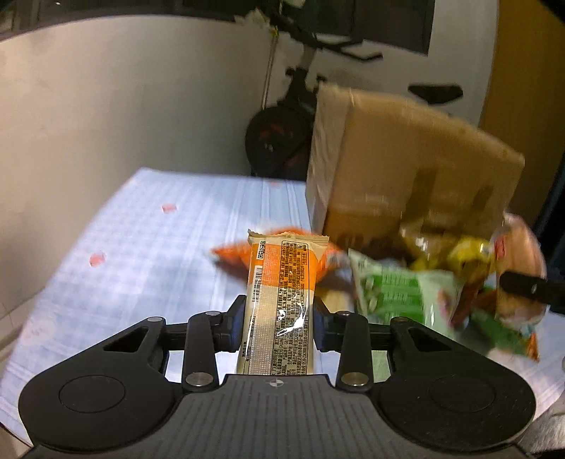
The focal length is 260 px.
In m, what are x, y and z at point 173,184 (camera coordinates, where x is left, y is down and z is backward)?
(0.219, -0.111, -0.508)

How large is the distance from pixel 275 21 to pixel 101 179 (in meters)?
1.08

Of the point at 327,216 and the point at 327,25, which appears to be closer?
the point at 327,216

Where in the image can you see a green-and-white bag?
(399,293)

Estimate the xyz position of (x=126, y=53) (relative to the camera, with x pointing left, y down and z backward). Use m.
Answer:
(0.582, -0.699, -0.682)

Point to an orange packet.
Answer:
(229,258)

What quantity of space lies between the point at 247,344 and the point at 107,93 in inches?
41.34

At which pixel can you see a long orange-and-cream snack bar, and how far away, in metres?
(280, 300), 0.122 metres

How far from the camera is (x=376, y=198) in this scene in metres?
0.28

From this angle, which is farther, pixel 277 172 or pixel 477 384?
pixel 277 172

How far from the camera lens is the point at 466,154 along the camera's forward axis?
220mm

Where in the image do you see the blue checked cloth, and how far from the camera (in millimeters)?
(148, 268), 311 millimeters

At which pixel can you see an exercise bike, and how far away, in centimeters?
(283, 141), 127.3 centimeters

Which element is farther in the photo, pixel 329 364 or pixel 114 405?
pixel 329 364

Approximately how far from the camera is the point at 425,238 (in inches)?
11.08

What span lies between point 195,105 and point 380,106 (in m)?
1.11

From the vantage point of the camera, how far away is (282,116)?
121.2cm

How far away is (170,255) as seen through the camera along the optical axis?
0.34 meters

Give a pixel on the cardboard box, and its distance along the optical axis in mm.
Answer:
[406, 170], 249 mm

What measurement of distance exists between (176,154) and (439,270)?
46.41 inches

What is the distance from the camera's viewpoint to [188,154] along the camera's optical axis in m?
1.19

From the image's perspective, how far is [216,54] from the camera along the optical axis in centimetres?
100.2

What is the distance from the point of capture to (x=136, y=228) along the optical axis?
375 mm
